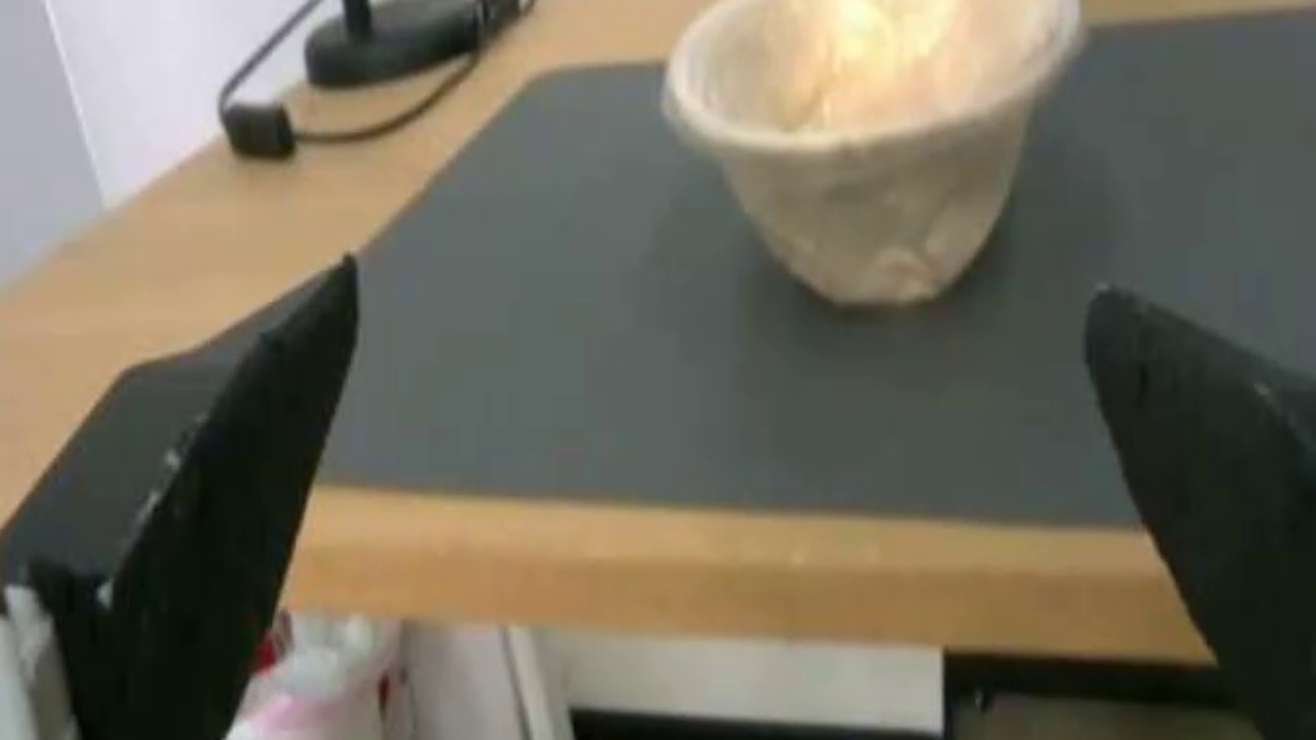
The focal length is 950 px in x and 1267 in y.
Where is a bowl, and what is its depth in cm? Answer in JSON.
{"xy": [857, 96], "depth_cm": 42.2}
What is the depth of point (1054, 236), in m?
0.375
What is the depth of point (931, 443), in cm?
29.2
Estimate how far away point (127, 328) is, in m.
0.454
